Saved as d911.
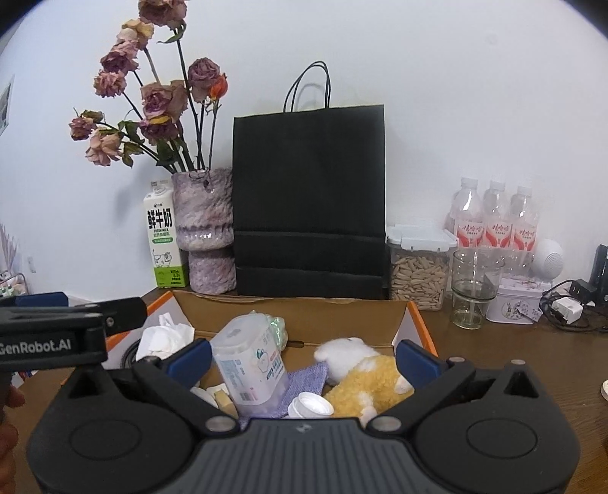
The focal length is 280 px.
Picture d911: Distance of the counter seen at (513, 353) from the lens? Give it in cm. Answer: That's 30.7 cm.
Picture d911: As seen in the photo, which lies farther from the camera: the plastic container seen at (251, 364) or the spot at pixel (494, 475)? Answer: Looks like the plastic container seen at (251, 364).
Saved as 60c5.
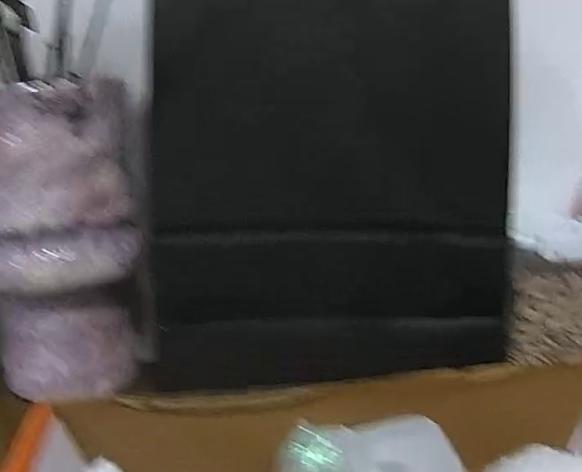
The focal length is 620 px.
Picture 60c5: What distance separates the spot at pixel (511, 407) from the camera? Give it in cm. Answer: Estimated at 33.3 cm.
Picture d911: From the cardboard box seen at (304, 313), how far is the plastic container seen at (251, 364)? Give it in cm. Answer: 13.8 cm
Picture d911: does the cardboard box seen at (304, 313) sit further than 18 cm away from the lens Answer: yes
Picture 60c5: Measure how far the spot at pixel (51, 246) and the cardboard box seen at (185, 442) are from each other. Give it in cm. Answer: That's roughly 17.8 cm.
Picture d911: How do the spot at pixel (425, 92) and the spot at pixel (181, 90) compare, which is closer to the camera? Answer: The spot at pixel (181, 90).
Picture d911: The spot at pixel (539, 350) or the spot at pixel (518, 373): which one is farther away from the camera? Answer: The spot at pixel (539, 350), by depth.
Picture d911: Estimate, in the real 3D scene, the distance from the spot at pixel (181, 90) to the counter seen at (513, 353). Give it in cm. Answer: approx 62.4 cm
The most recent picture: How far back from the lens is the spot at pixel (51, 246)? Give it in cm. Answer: About 40.4 cm.
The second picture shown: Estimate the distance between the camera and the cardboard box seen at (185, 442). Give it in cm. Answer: Roughly 30.8 cm from the viewpoint.
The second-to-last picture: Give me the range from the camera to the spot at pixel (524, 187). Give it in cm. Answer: 39.3 cm, roughly.
